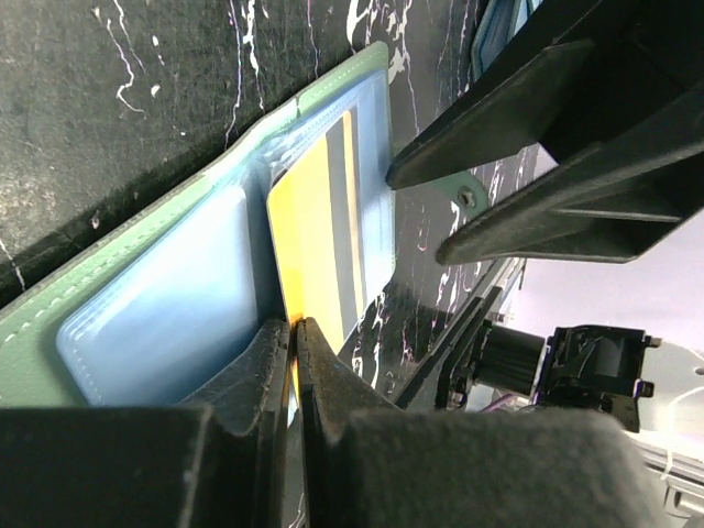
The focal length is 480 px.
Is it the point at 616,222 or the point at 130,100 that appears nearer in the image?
the point at 130,100

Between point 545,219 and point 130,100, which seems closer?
point 130,100

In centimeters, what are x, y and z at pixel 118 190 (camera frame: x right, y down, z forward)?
(-4.6, -1.4, 8.9)

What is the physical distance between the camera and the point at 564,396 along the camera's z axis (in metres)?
0.430

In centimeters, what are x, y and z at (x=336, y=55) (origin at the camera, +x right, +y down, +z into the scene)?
(-0.5, -6.6, 15.1)

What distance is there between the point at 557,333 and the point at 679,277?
28.8 cm

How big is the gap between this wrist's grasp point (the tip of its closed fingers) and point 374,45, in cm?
10.2

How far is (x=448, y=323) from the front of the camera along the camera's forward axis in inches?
15.25

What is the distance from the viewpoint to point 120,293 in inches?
3.40

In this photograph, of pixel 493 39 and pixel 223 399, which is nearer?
pixel 223 399

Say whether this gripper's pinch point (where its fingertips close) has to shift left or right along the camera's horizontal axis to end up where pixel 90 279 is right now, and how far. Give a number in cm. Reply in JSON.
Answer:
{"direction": "left", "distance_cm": 2.9}

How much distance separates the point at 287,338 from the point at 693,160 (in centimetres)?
14.0

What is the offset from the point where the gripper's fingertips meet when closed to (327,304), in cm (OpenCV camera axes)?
(1.0, -0.5, 1.7)

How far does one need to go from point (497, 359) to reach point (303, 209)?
385 mm

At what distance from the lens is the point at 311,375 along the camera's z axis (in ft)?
0.306

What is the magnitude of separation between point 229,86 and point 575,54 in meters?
0.114

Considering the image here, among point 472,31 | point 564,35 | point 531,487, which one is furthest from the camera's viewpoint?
point 472,31

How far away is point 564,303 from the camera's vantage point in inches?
29.01

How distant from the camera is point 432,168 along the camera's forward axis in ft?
0.600

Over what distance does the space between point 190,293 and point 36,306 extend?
0.034 m

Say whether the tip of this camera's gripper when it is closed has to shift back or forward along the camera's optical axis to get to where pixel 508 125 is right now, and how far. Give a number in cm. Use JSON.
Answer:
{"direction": "forward", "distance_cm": 3.2}

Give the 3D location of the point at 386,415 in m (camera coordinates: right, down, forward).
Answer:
(0.002, 0.011, 0.034)

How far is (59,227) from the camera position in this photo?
0.079 m

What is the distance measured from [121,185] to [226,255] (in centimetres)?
3.1

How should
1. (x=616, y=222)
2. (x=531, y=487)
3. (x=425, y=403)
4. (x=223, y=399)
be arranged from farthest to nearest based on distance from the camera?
(x=425, y=403) > (x=616, y=222) > (x=223, y=399) > (x=531, y=487)

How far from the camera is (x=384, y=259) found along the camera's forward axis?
0.208 metres

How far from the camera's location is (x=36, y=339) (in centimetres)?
7.5
